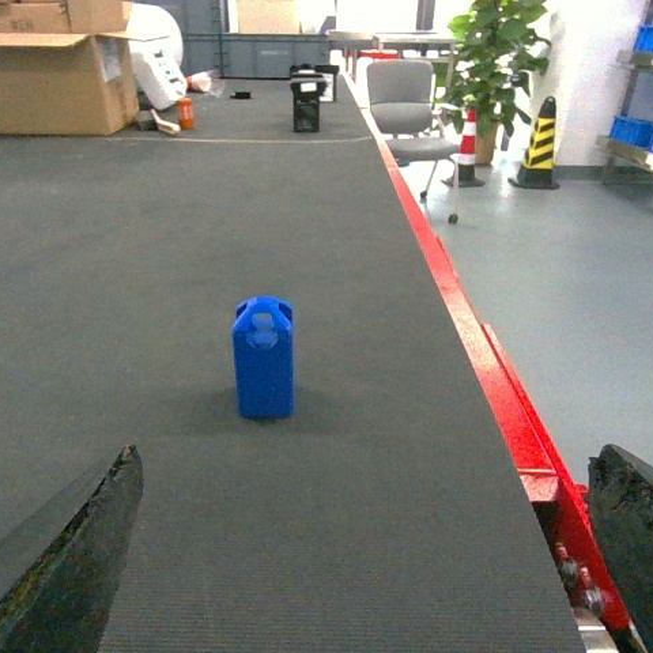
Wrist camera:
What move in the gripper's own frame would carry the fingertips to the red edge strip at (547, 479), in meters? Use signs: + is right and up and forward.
[0.158, -0.218, 0.217]

